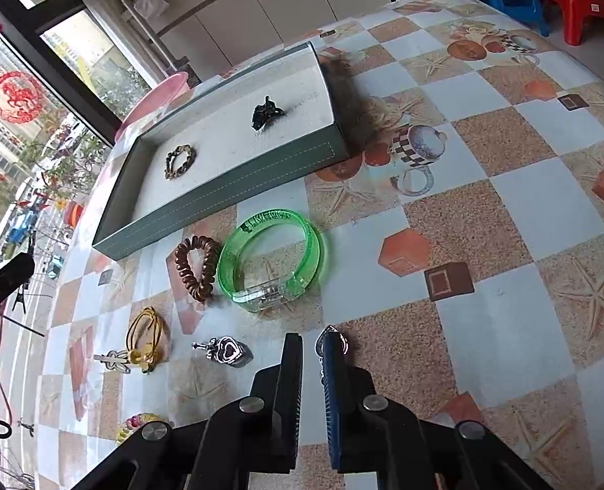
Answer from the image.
* **estimated 3D distance, the surface at column 484, row 18 to the surface at column 380, row 327:** 40.8 cm
* **estimated 3D distance, the surface at column 471, row 194 to the surface at column 447, row 388:** 11.9 cm
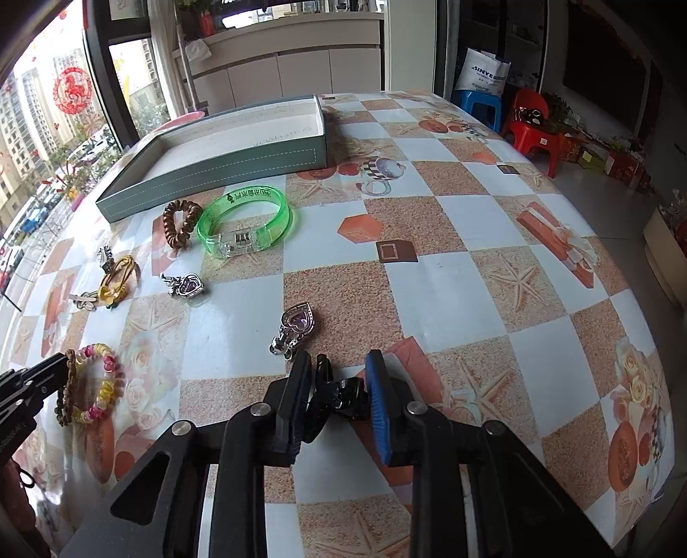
* **estimated 3D distance, the surface at column 541, row 363 to the surface at column 114, row 325:** 29.4 cm
* **estimated 3D distance, the surface at column 436, row 152 to the surface at column 405, row 263:** 18.2 cm
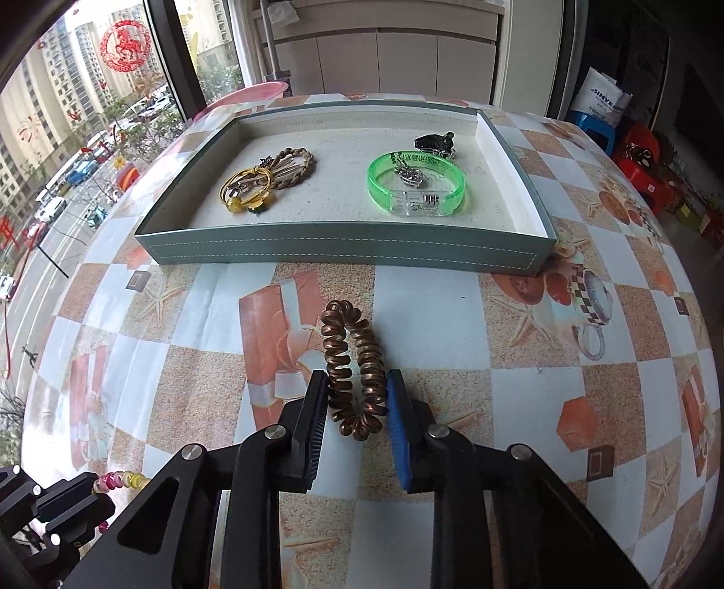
* **estimated 3D distance, the surface at column 230, row 287 to the surface at column 475, row 288:** 15.3 cm
* **estimated 3D distance, the surface at column 153, row 329 to the surface at column 131, row 198:** 22.3 cm
